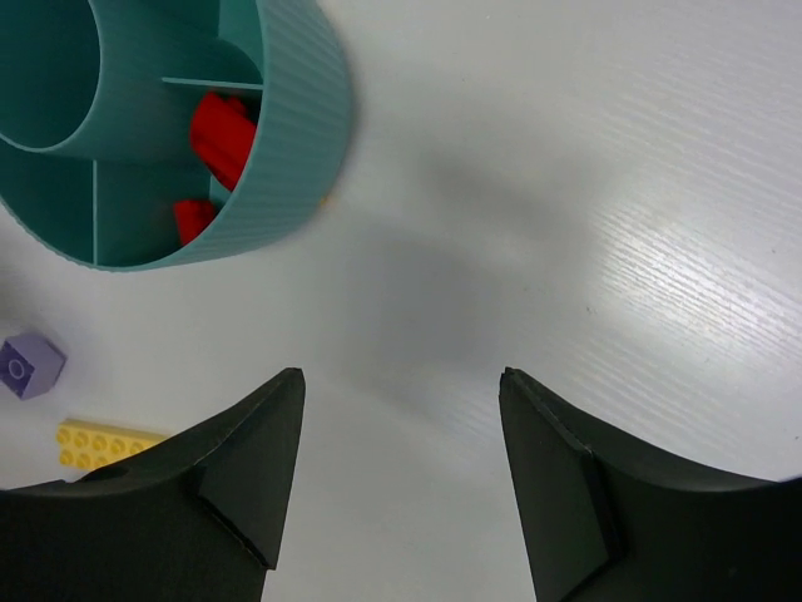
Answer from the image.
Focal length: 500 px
The gripper's remaining advance to be level with the dish @ (302, 152) is 9.7 centimetres.
In the left-right direction, the dish @ (302, 152) is displaced from the claw by 4.0 centimetres to the left.
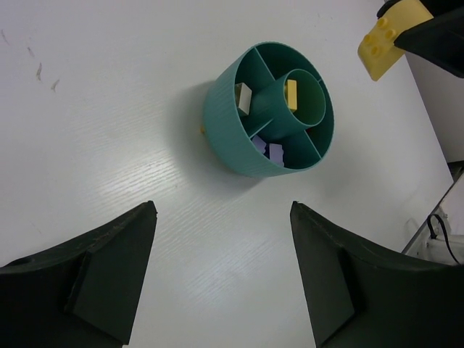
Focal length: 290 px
The gripper's remaining advance to be level with the off-white brick @ (243, 98) is 18.4 centimetres.
In the left-right direction, the off-white brick @ (243, 98) is displaced from the claw by 1.8 centimetres to the right.
